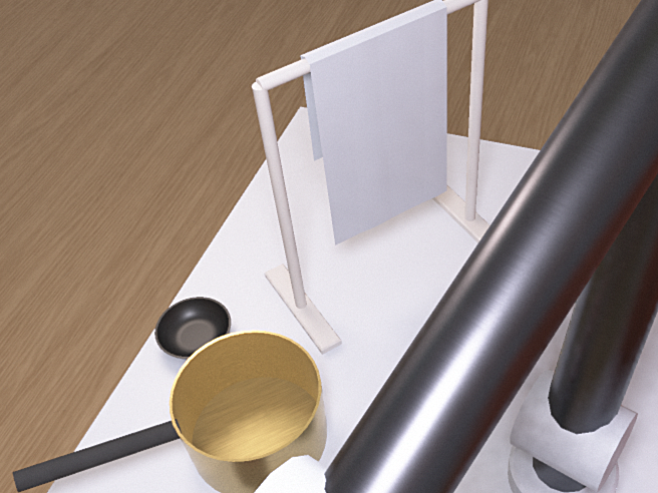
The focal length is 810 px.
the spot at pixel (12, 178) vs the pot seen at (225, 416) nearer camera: the pot seen at (225, 416)
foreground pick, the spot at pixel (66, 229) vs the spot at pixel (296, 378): the spot at pixel (296, 378)
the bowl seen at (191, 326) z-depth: 1085 mm
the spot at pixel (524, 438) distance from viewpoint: 803 mm
